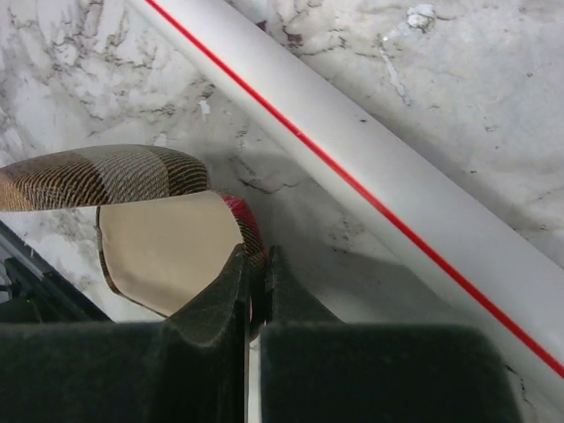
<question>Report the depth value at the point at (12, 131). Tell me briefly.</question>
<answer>Around 35.3 cm.</answer>
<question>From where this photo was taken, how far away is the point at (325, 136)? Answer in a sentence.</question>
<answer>That's 10.8 cm.</answer>
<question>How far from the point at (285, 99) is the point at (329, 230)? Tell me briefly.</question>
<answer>Somewhere around 5.5 cm.</answer>
